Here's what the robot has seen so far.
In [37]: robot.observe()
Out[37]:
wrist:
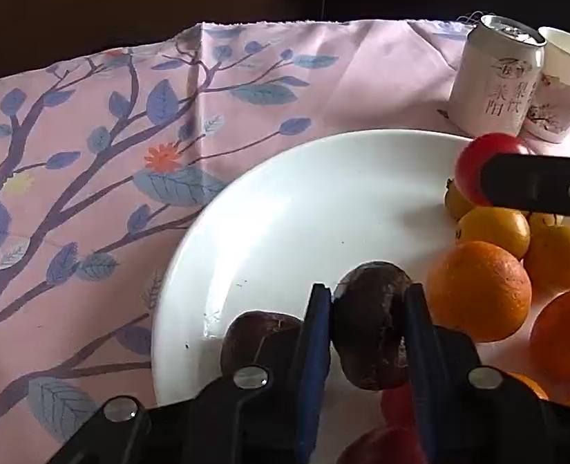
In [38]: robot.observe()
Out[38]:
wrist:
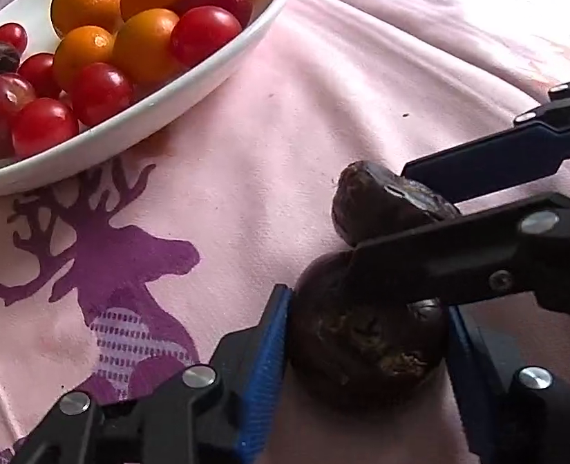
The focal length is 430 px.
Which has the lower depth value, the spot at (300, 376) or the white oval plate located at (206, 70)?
The spot at (300, 376).
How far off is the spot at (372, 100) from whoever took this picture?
About 0.181 metres.
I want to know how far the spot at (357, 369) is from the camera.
About 0.099 metres.
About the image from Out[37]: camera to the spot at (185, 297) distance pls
About 0.169 metres.
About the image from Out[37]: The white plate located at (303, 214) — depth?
About 0.223 metres.
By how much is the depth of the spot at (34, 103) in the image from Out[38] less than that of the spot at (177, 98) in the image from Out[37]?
0.157 metres.
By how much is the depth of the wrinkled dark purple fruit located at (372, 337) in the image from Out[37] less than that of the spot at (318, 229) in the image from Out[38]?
0.031 metres.
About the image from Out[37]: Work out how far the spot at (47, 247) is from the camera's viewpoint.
About 0.220 metres.
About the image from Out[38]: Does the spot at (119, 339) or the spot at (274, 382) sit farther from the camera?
The spot at (119, 339).
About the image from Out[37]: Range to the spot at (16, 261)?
About 0.210 metres.
